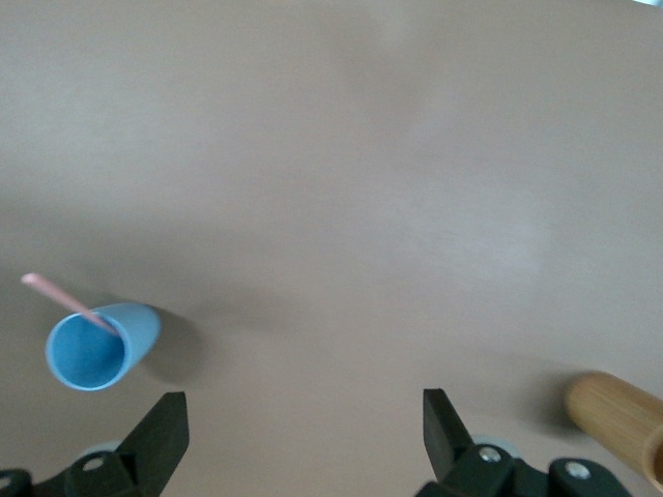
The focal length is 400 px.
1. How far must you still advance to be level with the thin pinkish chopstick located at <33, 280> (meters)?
0.186 m
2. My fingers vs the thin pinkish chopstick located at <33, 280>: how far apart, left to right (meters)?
left by 0.248 m
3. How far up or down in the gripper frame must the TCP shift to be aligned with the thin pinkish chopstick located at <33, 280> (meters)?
up by 0.013 m
